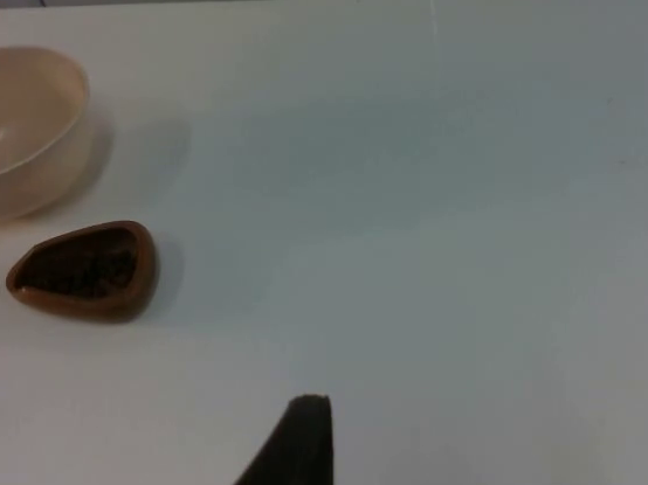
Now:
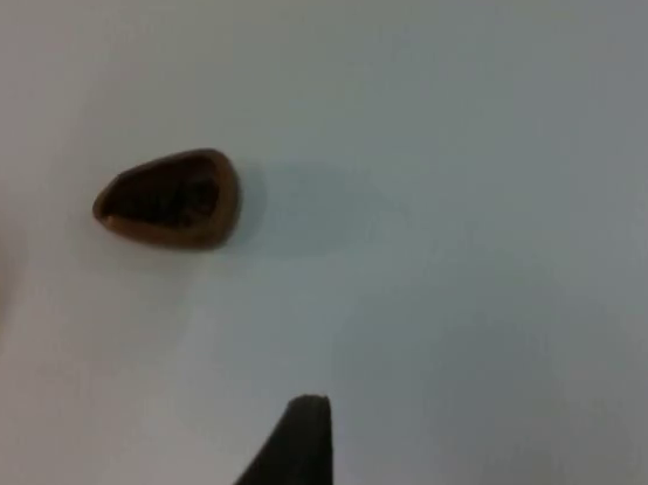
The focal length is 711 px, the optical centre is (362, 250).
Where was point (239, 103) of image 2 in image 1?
[160, 183]
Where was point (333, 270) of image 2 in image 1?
[247, 339]
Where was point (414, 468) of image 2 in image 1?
out of view
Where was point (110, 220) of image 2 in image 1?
[23, 291]
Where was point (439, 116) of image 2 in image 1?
[350, 198]
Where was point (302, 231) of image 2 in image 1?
[218, 303]
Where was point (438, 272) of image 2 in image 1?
[347, 340]
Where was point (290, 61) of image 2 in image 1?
[212, 146]
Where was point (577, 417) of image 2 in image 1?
[476, 474]
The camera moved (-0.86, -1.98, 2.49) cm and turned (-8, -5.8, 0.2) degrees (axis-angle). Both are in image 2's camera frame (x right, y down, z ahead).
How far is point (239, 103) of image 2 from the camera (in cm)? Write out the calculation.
In image 1: (160, 183)
Lens distortion: small
With the camera's turn undone = (160, 183) rotated by (8, 5.8, -0.2) degrees = (232, 84)
Disparity in y = 84 - 103 = -19 px
Pixels from centre = 84 - 250 = -166 px
Depth = (focal length * move down - pixels from centre * move ahead) / disparity = (711 * (-1.98) - (-166) * 2.49) / (-19) = (-1407.78 - (-413.34)) / (-19) = -994.44 / (-19) = 52.3 cm
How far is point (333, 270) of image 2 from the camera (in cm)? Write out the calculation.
In image 1: (247, 339)
Lens distortion: small
With the camera's turn undone = (247, 339) rotated by (8, 5.8, -0.2) degrees = (321, 239)
Disparity in y = 239 - 270 = -31 px
Pixels from centre = 239 - 250 = -11 px
Depth = (focal length * move down - pixels from centre * move ahead) / disparity = (711 * (-1.98) - (-11) * 2.49) / (-31) = (-1407.78 - (-27.39)) / (-31) = -1380.39 / (-31) = 44.5 cm
